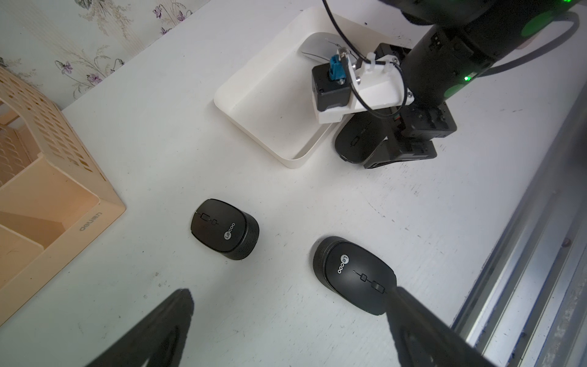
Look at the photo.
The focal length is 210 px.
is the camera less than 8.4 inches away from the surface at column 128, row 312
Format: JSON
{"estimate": false}
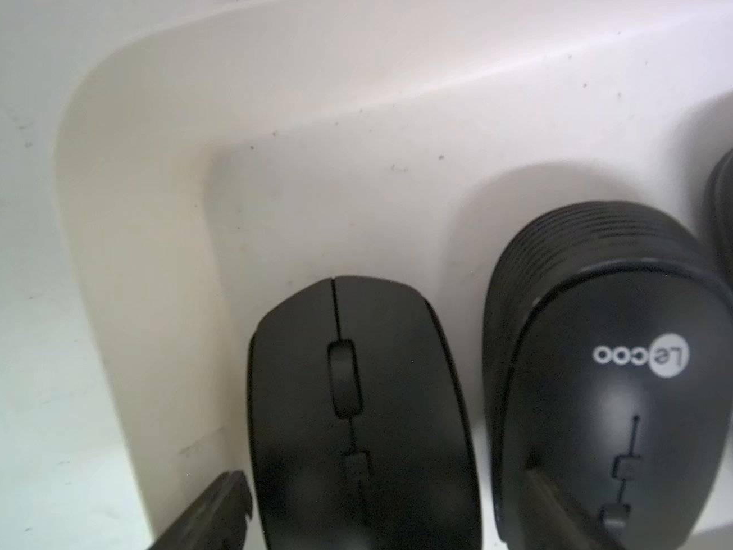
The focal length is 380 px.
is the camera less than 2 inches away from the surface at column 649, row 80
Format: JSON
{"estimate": false}
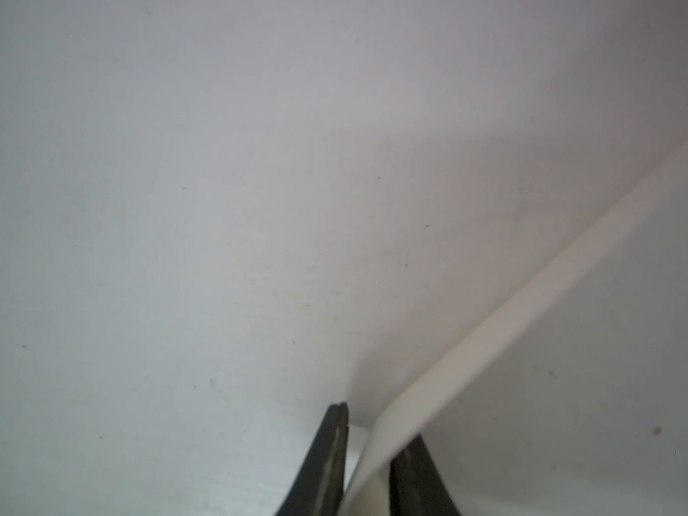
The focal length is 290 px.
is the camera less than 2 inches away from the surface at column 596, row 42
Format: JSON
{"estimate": false}
